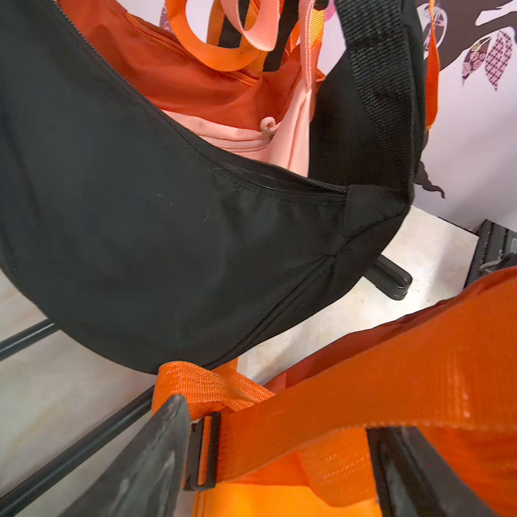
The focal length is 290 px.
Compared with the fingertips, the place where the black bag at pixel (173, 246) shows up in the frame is higher.
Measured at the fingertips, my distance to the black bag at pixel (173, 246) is 13.7 centimeters.
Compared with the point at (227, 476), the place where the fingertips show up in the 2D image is higher.
